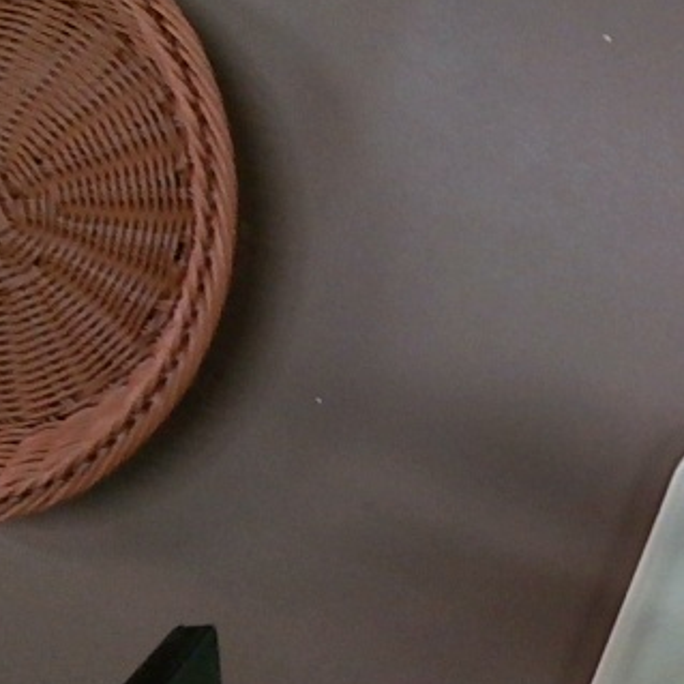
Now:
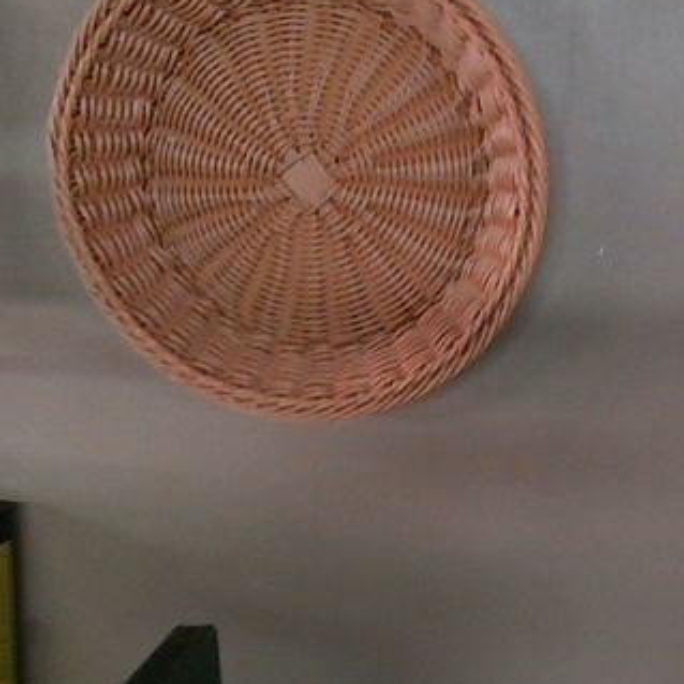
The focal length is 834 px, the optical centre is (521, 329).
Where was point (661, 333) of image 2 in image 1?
[370, 530]
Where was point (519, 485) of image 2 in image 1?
hidden
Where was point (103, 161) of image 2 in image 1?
out of view
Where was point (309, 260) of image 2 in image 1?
out of view
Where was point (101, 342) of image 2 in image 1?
out of view
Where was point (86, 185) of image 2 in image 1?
out of view
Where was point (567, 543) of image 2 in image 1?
out of view
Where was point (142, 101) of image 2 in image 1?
out of view
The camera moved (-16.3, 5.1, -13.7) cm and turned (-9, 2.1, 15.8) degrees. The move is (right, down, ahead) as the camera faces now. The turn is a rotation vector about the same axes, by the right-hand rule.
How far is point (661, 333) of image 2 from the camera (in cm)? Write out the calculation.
Same point in image 1: (370, 530)
Lens distortion: small
Corrected for the turn = (370, 530) rotated by (9, -2.1, -15.8) degrees = (385, 434)
Disparity in x = 385 - 661 = -276 px
Pixels from centre = 385 - 521 = -136 px
Depth = (focal length · move right - pixels from centre · move ahead) / disparity = (834 · (-16.3) - (-136) · (-13.7)) / (-276) = (-13594.2 - 1863.2) / (-276) = -15457.4 / (-276) = 56.0 cm
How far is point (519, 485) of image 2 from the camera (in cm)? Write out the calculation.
Same point in image 1: hidden, so can't triangulate
Depth ≈ 58.1 cm
